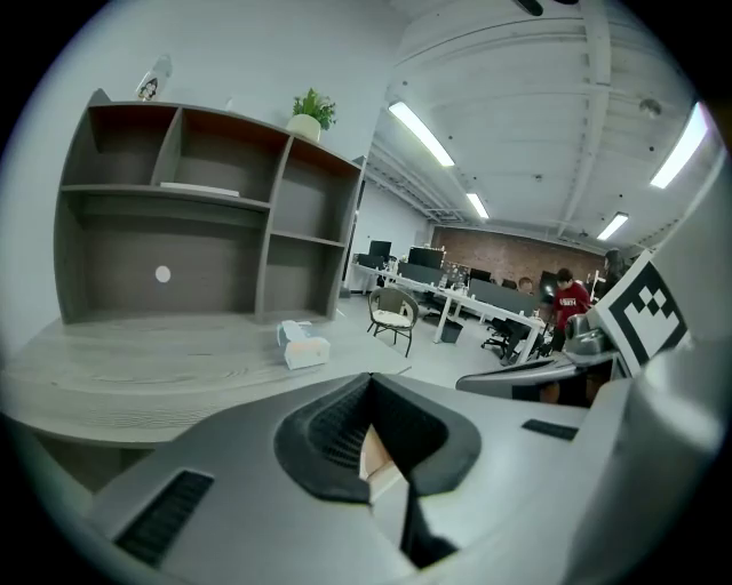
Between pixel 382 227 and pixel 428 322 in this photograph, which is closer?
pixel 428 322

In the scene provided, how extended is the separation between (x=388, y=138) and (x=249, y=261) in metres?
2.838

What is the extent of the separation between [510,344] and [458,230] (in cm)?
388.2

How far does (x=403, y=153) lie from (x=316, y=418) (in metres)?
3.405

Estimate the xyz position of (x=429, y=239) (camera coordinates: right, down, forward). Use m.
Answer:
(1.994, -1.702, 5.186)

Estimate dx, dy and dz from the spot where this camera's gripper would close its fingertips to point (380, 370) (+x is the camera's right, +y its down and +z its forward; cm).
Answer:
(2.3, 13.0, 27.2)

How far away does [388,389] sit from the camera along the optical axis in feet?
0.288

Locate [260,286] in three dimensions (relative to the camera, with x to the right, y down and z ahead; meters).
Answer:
(-0.289, -0.017, 0.424)

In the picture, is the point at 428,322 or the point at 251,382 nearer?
the point at 251,382

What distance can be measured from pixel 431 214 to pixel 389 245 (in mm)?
2443

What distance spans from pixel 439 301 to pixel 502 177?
8.446ft

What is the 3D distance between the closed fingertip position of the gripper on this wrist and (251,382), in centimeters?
27.6

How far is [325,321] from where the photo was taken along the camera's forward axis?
0.590 metres

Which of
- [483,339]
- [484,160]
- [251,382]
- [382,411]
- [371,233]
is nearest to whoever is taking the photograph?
[382,411]

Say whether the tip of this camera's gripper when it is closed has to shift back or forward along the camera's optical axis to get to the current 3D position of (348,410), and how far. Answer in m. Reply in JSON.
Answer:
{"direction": "back", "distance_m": 0.029}

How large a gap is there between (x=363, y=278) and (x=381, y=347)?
12.248 ft

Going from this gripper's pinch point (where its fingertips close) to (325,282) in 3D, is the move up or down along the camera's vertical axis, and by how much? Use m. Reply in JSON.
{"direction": "up", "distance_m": 0.091}

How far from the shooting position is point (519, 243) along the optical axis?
3601mm

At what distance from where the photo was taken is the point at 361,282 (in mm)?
4212

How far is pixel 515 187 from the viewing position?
7.433 ft

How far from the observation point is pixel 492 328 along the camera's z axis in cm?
350.5

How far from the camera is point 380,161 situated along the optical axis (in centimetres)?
283.1

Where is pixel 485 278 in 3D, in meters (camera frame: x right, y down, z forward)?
(3.097, -0.378, 3.984)

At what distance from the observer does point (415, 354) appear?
1.968m

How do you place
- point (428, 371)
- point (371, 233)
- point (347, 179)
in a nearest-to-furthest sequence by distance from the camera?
point (347, 179) → point (428, 371) → point (371, 233)

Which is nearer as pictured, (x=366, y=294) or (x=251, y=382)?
(x=251, y=382)

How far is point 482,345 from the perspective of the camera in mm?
2456
